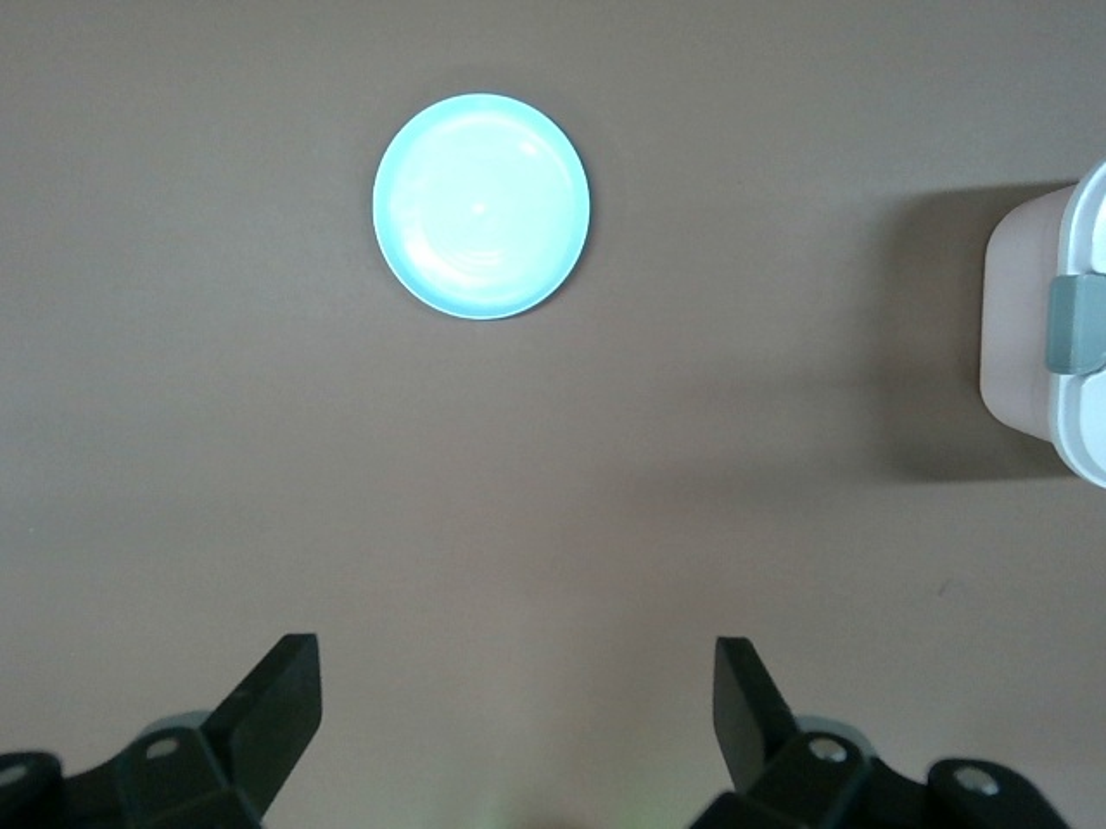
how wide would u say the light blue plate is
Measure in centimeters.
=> about 18.4 centimeters
